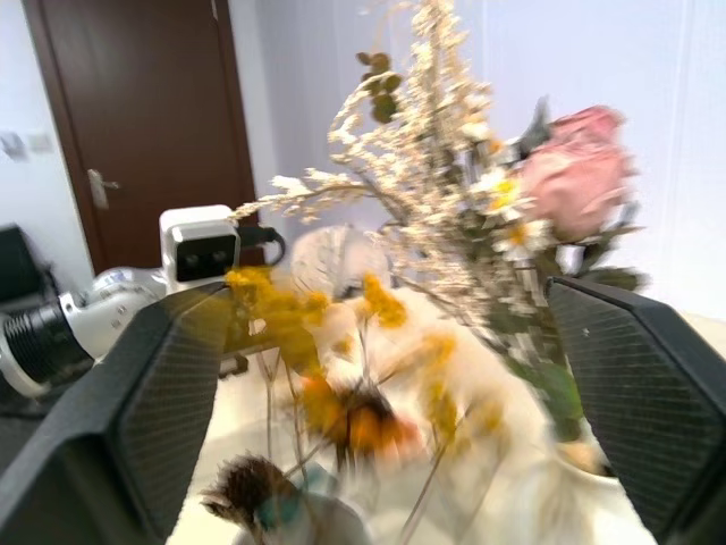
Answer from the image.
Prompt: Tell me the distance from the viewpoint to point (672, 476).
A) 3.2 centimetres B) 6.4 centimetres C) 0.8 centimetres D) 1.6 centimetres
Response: B

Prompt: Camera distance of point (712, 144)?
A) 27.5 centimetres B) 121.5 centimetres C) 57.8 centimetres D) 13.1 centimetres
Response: C

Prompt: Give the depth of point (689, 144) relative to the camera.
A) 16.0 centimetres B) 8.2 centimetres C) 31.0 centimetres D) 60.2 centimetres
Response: D

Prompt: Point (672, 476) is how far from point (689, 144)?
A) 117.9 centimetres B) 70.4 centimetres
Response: B

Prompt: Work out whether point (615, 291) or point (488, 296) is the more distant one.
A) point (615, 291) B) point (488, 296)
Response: B

